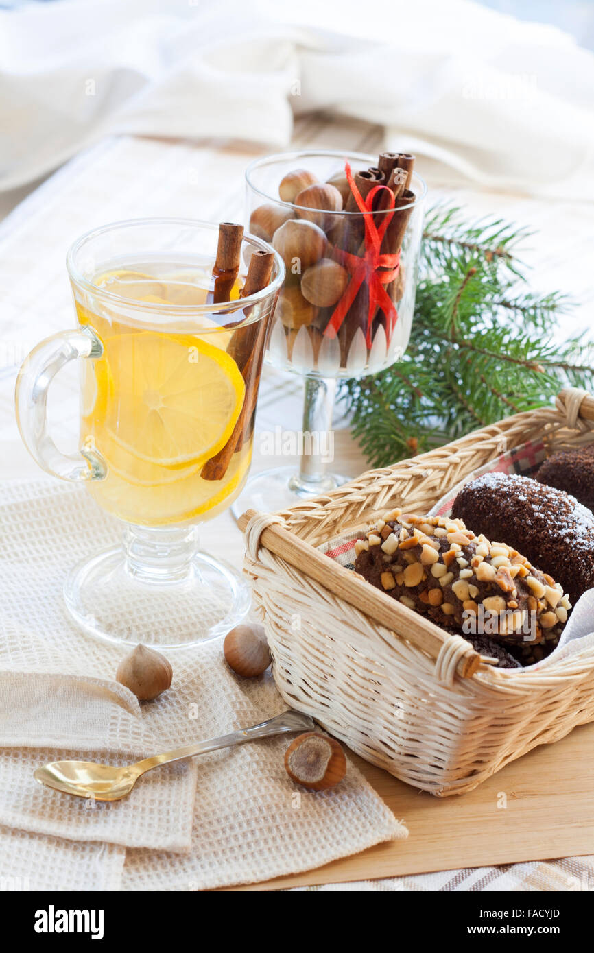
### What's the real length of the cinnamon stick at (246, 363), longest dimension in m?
0.082

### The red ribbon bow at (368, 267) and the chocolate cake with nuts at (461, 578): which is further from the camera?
red ribbon bow

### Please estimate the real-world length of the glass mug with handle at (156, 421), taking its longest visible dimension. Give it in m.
0.152

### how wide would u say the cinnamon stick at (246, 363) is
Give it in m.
0.013

